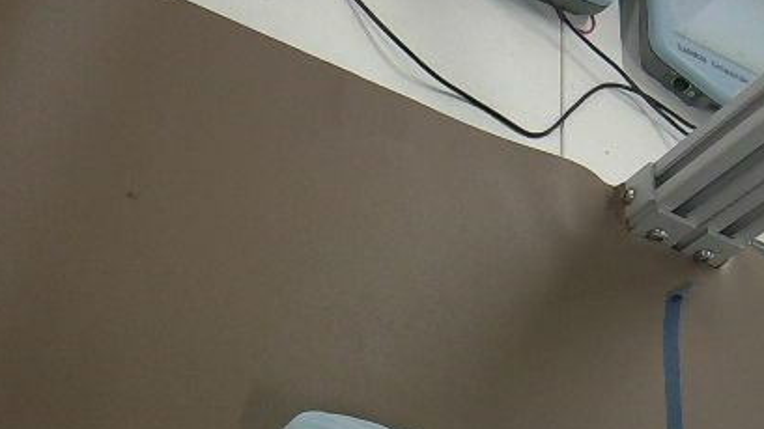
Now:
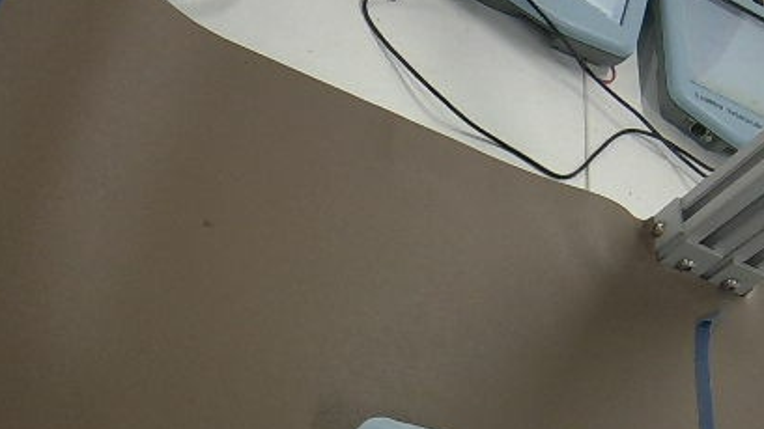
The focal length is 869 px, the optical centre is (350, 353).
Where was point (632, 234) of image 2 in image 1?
[601, 201]
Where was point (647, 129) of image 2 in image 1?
[626, 84]
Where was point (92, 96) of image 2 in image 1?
[2, 52]
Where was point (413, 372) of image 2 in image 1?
[357, 356]
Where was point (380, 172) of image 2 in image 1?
[327, 136]
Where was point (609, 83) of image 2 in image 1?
[588, 33]
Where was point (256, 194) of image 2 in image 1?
[187, 162]
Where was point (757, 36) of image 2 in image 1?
out of view
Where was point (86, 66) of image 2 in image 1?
out of view
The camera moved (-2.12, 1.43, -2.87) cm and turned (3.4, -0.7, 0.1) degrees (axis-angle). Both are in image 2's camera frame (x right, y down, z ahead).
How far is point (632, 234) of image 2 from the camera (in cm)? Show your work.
Same point in image 1: (601, 201)
Lens distortion: small
Corrected for the turn = (601, 201) rotated by (-3.4, 0.7, -0.1) degrees = (610, 253)
Parallax in x = 610 - 632 = -22 px
Pixels from centre = 610 - 350 = 260 px
Depth = (focal length * move right - pixels from centre * move ahead) / parallax = (869 * (-2.12) - 260 * (-2.87)) / (-22) = (-1842.28 - (-746.2)) / (-22) = -1096.08 / (-22) = 49.8 cm
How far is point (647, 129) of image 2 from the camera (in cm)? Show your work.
Same point in image 1: (626, 84)
Lens distortion: small
Corrected for the turn = (626, 84) rotated by (-3.4, 0.7, -0.1) degrees = (633, 138)
Parallax in x = 633 - 647 = -14 px
Pixels from centre = 633 - 350 = 283 px
Depth = (focal length * move right - pixels from centre * move ahead) / parallax = (869 * (-2.12) - 283 * (-2.87)) / (-14) = (-1842.28 - (-812.21)) / (-14) = -1030.07 / (-14) = 73.6 cm
